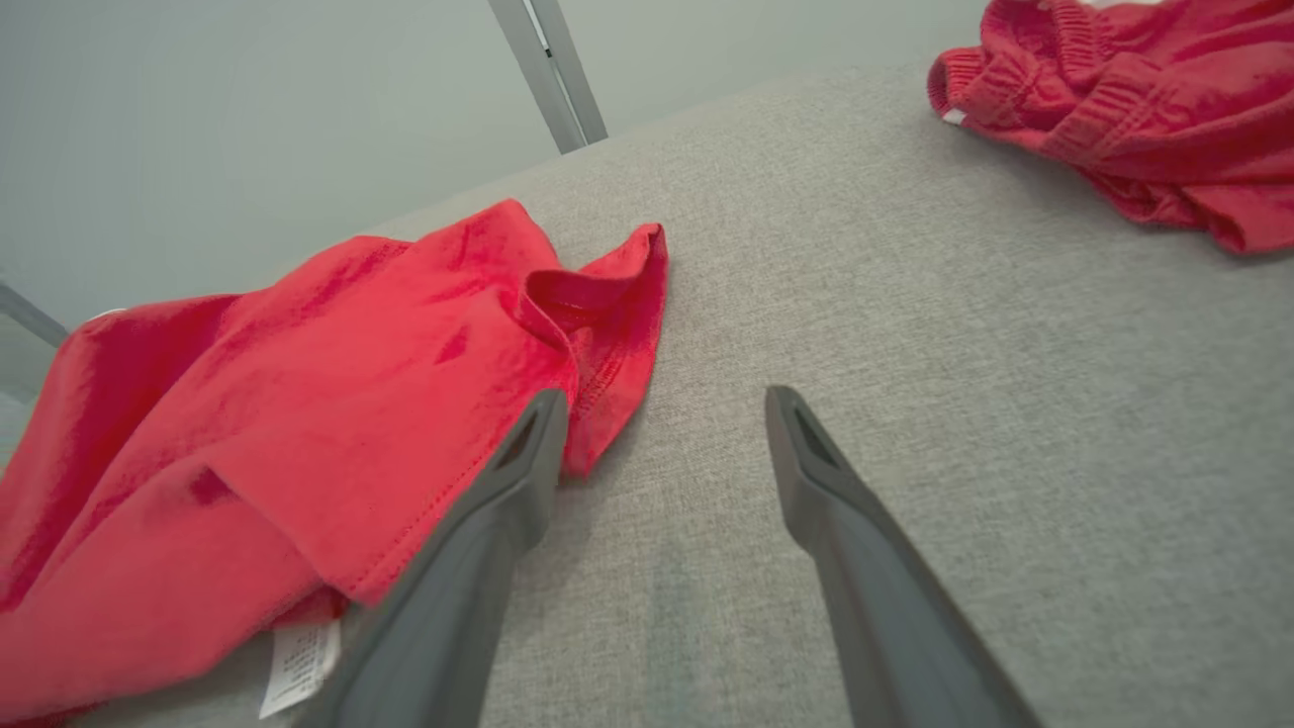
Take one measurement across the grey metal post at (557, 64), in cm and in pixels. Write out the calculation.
Actual size ~ 7.2 cm
Endpoints: (526, 78), (577, 56)
Size in pixels = sqrt((577 - 526)**2 + (78 - 56)**2) = 56 px
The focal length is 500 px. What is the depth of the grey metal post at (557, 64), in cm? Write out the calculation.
Distance = focal length * actual size / size in pixels = 500 * 7.2 / 56 = 64.3 cm
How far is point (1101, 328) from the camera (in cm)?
14.1
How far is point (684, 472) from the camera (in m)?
0.15
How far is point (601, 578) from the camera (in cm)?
14.0
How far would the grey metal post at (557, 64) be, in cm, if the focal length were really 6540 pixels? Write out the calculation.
Distance = focal length * actual size / size in pixels = 6540 * 7.2 / 56 = 840.9 cm
